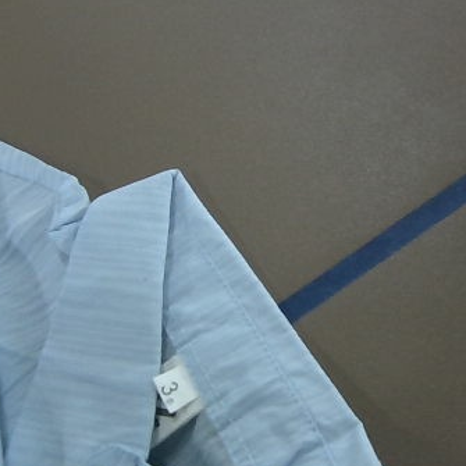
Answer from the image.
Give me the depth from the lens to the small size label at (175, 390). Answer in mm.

224 mm

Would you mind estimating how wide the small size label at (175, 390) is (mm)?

12 mm

